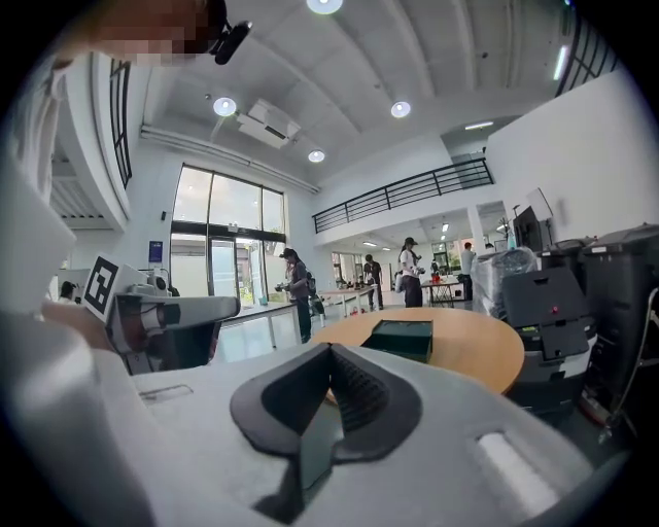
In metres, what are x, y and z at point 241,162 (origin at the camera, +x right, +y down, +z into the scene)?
(-2.637, -2.986, 3.729)

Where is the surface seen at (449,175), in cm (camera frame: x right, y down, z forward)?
(329.6, -245.9, 338.1)

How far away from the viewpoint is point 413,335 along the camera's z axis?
0.527m

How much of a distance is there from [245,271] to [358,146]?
574.1 centimetres

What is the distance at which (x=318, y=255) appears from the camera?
611.1cm

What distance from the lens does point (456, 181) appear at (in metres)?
3.294

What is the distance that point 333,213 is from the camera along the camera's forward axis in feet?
18.557

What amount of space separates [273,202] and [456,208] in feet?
18.425

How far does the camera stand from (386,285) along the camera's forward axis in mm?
7332

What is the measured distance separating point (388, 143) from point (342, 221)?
3.179 meters

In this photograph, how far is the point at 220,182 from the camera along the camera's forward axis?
3.627 meters

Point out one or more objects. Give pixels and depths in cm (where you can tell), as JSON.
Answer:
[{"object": "table", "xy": [469, 349]}, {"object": "box", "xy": [401, 337], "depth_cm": 54.7}]

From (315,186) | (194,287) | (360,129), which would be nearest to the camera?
(194,287)

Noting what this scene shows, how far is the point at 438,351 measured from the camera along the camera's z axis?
0.474 m

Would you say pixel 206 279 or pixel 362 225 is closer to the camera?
pixel 206 279

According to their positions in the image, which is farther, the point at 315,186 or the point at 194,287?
the point at 315,186

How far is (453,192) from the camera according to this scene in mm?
3264

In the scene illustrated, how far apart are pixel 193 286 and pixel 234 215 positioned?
221.3cm
